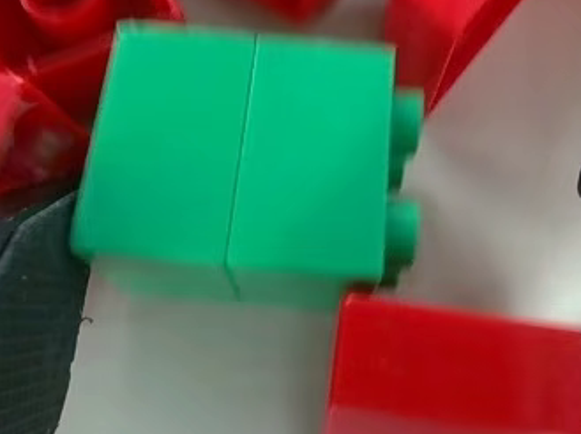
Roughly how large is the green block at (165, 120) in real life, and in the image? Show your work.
True size ~ 3.1 cm
Edges: (147, 260), (178, 29)
Apparent size = sqrt((178 - 147)**2 + (260 - 29)**2) = 233 px
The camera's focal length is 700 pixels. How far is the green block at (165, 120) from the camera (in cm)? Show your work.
Depth = focal length * true size / apparent size = 700 * 3.1 / 233 = 9.3 cm
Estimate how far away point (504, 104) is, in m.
0.12
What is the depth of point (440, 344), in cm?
8.1
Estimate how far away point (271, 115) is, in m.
0.09
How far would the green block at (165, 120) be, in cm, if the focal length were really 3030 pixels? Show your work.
Depth = focal length * true size / apparent size = 3030 * 3.1 / 233 = 40.3 cm
